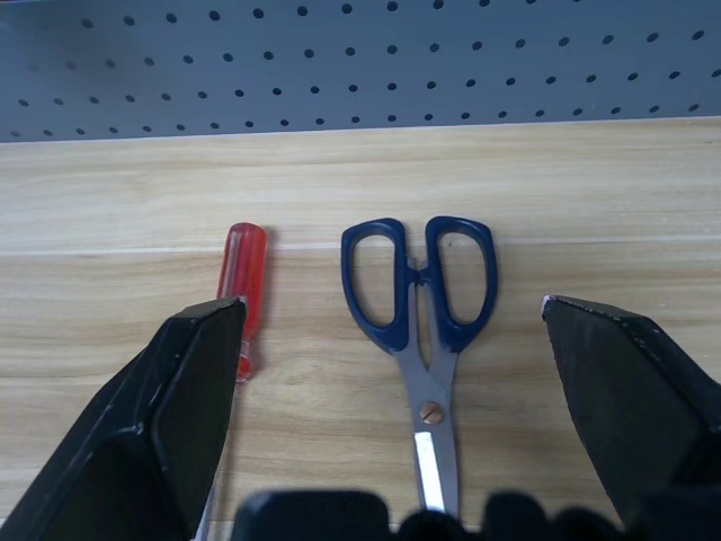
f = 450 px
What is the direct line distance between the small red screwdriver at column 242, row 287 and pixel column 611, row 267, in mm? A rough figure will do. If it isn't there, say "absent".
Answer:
About 186 mm
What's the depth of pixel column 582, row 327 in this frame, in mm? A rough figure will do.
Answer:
About 88 mm
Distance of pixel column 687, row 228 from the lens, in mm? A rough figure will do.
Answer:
About 232 mm
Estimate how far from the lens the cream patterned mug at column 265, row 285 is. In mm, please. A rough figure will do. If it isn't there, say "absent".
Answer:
absent
